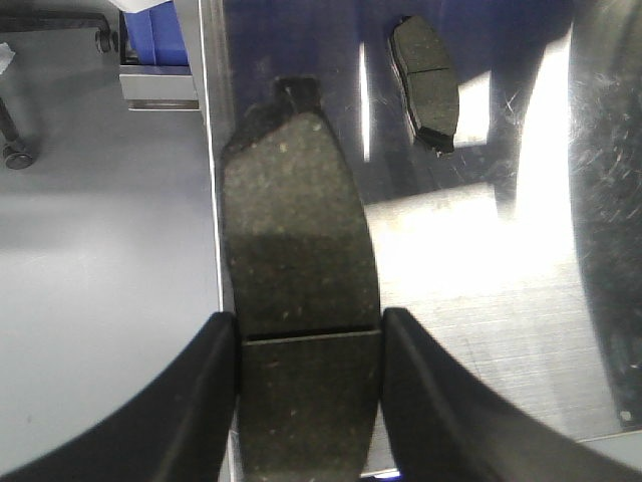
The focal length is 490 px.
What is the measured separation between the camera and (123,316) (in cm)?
107.4

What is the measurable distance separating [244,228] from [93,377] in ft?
3.496

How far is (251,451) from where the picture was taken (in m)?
0.111

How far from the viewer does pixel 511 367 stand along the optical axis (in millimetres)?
294

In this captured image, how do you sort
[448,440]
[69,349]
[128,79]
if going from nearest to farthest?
[448,440], [128,79], [69,349]

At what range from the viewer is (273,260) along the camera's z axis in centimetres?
10.6

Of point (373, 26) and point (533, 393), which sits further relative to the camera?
point (373, 26)

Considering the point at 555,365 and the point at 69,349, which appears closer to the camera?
the point at 555,365

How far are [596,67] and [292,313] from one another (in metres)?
0.368

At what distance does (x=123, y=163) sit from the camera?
1.201 metres

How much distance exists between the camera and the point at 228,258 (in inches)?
4.25

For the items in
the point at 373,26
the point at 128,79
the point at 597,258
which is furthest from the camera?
the point at 128,79

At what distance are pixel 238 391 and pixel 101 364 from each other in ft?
3.447

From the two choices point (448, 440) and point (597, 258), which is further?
point (597, 258)

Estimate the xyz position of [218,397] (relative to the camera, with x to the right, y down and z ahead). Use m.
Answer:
(-0.017, 0.033, 0.093)

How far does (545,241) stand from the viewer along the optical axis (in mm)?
323

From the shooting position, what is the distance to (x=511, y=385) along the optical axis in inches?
11.44

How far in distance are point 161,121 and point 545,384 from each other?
3.753ft

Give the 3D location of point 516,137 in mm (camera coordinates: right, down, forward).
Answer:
(144, -59, 349)

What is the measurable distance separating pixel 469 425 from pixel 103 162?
49.22 inches

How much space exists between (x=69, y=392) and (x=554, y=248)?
99.9cm

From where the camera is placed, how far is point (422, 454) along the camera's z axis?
8.4 centimetres

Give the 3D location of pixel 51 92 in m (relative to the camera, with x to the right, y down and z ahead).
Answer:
(-0.642, -0.319, 1.246)
